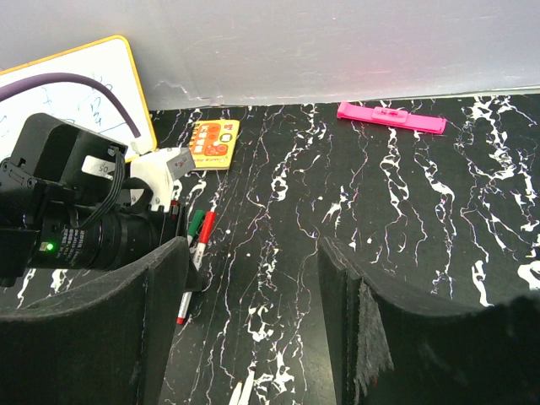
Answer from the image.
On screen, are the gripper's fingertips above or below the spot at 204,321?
In the image, the gripper's fingertips are above the spot at 204,321.

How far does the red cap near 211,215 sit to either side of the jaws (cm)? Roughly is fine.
From here, 7 centimeters to the left.

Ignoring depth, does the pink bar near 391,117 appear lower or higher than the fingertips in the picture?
In the picture, the pink bar near 391,117 appears higher than the fingertips.

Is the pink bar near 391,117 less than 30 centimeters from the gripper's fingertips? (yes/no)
No.

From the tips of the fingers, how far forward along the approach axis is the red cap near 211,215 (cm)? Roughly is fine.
18 centimeters more.

